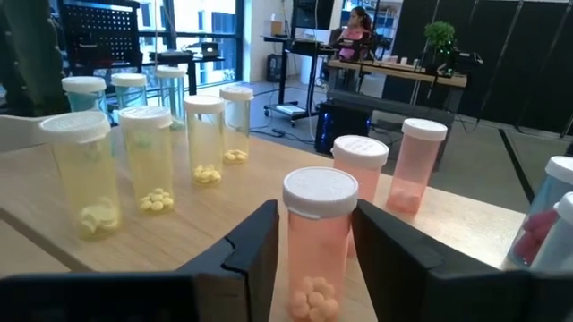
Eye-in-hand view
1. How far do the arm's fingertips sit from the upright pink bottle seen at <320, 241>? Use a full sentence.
Right now, the upright pink bottle seen at <320, 241> is 0.014 m from the gripper tips.
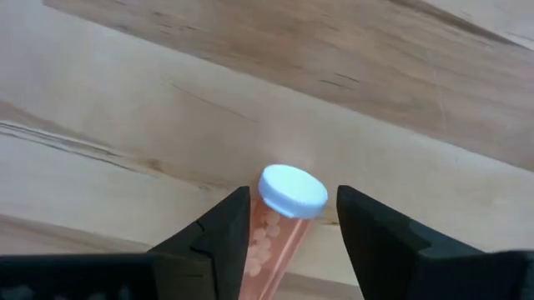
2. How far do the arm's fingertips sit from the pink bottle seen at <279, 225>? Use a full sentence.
Right now, the pink bottle seen at <279, 225> is 0.018 m from the gripper tips.
